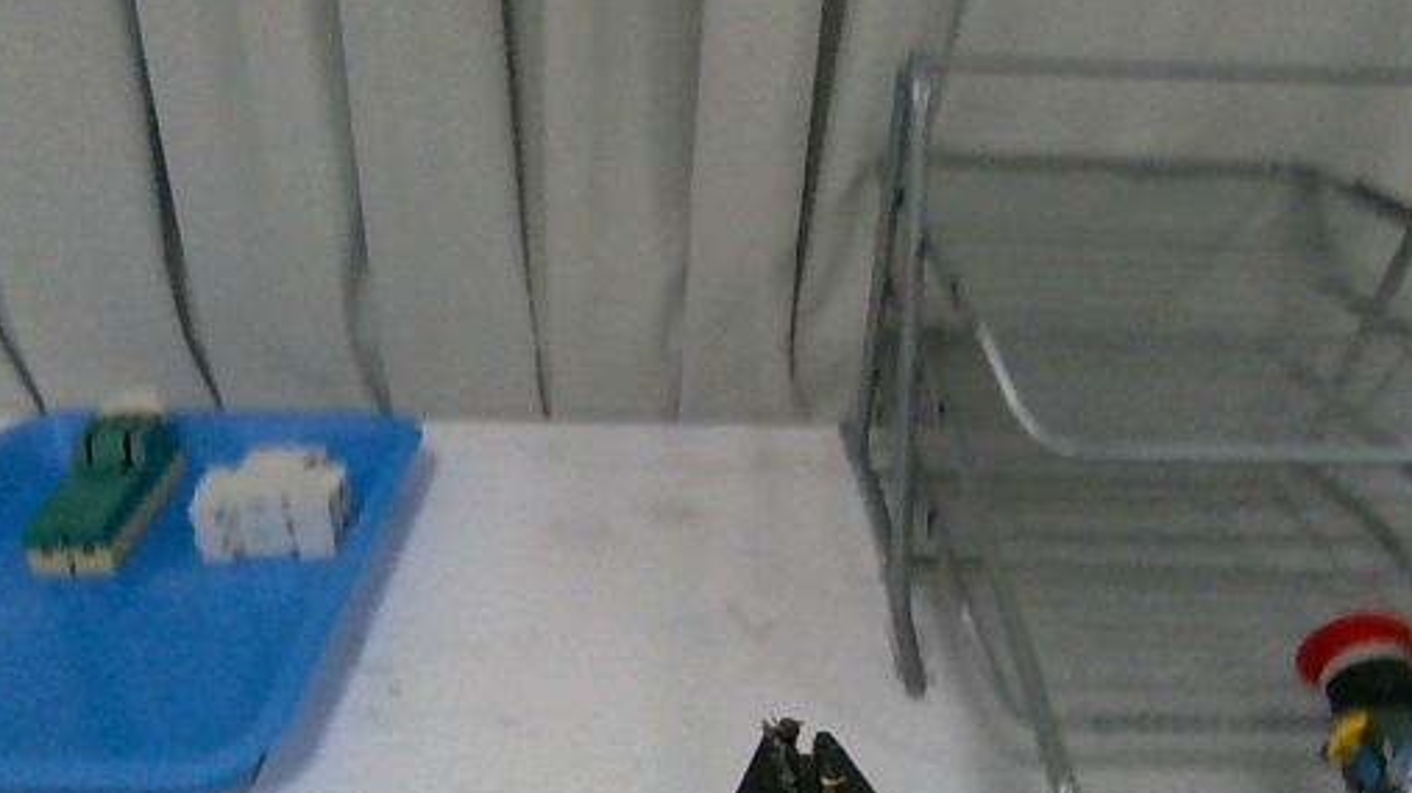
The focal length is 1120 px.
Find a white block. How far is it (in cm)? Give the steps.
Location: (271, 510)
Endpoints: (190, 505), (351, 500)
Apparent span = √((351 − 190)² + (505 − 500)²) = 161 px
Physical span ≈ 8.1 cm
Distance from the camera = focal length × physical span ÷ apparent span = 1120 × 8.1 ÷ 161 = 56.3 cm
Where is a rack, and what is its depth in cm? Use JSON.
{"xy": [906, 535], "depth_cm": 51.7}
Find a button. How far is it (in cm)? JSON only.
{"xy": [1405, 744], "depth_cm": 31.8}
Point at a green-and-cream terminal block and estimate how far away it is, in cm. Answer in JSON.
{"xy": [107, 488], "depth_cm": 60.6}
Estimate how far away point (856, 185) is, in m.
0.640
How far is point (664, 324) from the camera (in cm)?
69.8
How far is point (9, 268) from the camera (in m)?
0.670
